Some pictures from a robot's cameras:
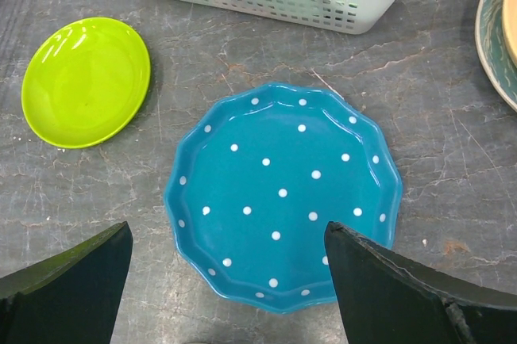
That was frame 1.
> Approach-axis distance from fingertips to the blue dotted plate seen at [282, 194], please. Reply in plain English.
Approximately 4.2 in.
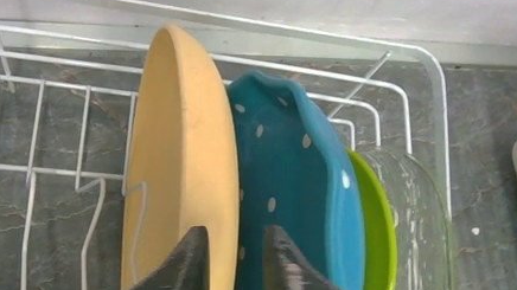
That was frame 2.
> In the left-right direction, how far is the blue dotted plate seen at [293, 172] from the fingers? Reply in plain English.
1.0 in right, approximately.
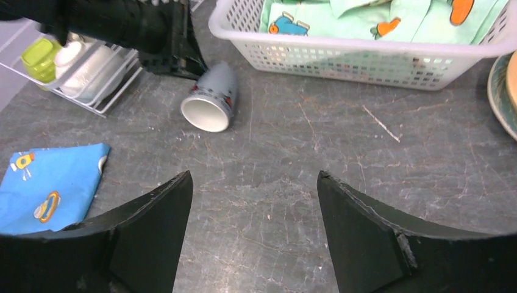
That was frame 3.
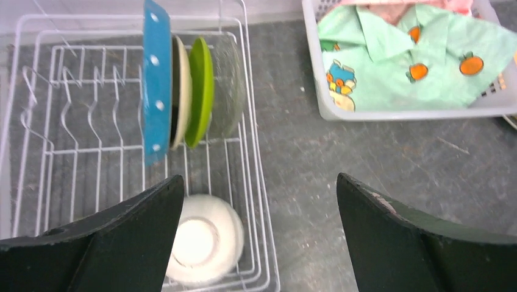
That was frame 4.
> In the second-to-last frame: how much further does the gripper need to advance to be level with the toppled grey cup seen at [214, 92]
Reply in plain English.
About 8.0 in, forward only.
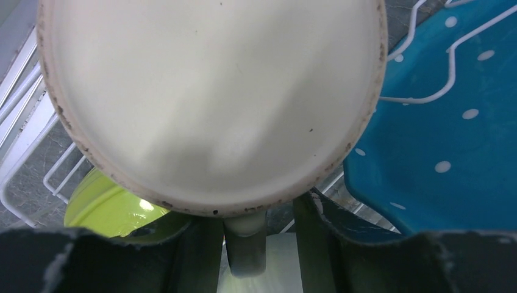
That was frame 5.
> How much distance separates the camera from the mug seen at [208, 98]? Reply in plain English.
Somewhere near 3.1 in.
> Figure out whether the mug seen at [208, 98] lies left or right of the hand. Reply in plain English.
Hmm, left.
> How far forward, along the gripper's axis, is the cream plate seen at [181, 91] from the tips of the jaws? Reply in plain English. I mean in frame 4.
It's 6.1 in.
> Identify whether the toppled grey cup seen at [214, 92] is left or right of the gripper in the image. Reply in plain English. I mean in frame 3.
For the toppled grey cup seen at [214, 92], it's left.
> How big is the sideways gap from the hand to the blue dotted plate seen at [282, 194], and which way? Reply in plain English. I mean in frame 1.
My estimate is 1.8 in right.
